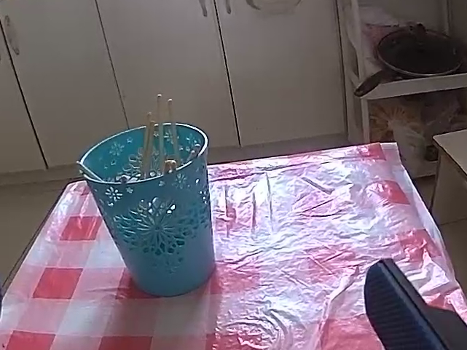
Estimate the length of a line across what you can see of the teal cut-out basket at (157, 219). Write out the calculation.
Real span ≈ 11.0 cm
Edges: (100, 214), (209, 208)
Span in the image = √((209 - 100)² + (214 - 208)²) = 109 px
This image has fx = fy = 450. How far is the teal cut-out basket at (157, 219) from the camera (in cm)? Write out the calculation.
Distance = focal length · real span / span in the image = 450 · 11.0 / 109 = 45.4 cm
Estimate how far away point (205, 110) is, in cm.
149.0
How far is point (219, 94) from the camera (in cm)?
145.4
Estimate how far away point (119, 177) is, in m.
0.516
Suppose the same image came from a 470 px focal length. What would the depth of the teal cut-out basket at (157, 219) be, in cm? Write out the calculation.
Distance = focal length · real span / span in the image = 470 · 11.0 / 109 = 47.4 cm
